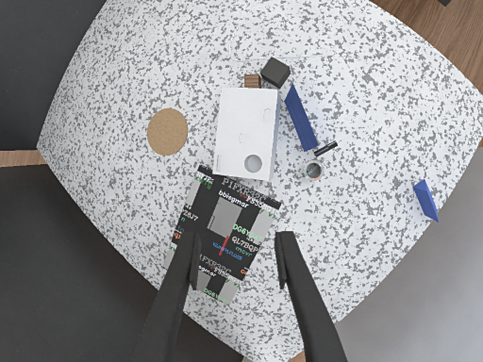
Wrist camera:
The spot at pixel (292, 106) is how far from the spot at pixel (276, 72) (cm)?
7 cm.
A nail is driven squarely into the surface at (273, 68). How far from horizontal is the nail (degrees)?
90°.
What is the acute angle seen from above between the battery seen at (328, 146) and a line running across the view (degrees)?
29°.
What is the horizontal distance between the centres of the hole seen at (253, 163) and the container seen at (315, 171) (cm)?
10 cm.
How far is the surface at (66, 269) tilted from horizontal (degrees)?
90°.
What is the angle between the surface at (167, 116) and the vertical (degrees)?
90°.
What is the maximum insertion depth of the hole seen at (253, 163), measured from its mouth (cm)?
3 cm.
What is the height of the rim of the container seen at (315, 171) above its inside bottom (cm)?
4 cm.
